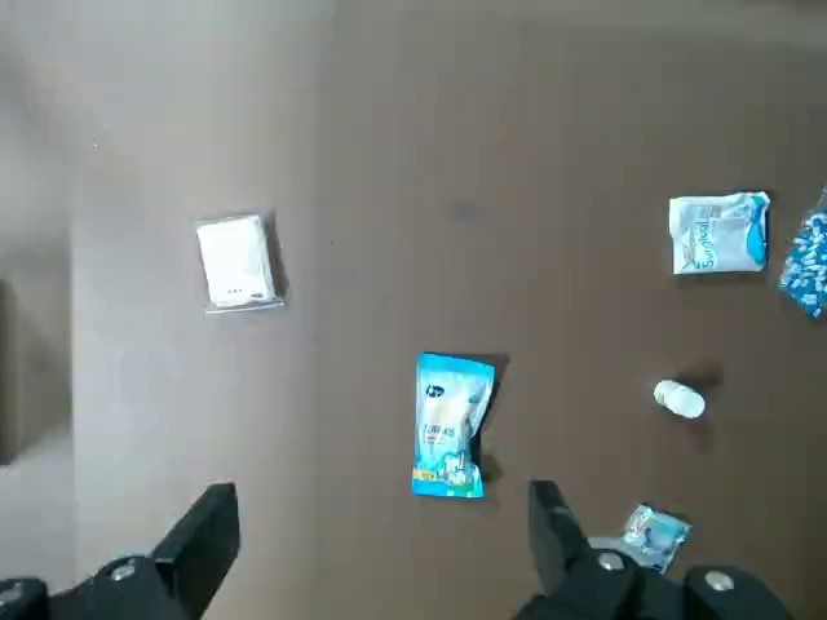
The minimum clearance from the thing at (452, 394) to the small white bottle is 19.7 cm.
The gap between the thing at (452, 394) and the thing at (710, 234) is 24.2 cm.
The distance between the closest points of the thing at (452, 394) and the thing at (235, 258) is 17.5 cm.
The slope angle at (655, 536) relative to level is 2°.
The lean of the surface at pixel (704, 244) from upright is 79°.
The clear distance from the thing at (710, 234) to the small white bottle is 12.9 cm.
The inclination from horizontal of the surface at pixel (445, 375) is 11°.
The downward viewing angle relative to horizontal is 84°.
